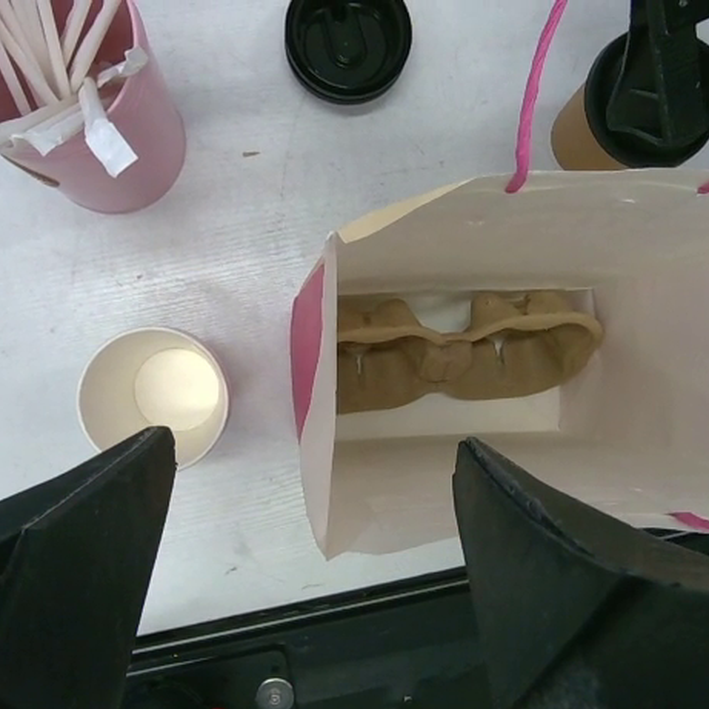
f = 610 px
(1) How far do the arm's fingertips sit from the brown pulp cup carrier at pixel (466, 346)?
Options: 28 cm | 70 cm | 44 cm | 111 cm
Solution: 28 cm
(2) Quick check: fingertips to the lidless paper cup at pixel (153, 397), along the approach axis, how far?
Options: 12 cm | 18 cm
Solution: 18 cm
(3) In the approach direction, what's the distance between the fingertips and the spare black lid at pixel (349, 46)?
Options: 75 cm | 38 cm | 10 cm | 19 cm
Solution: 38 cm
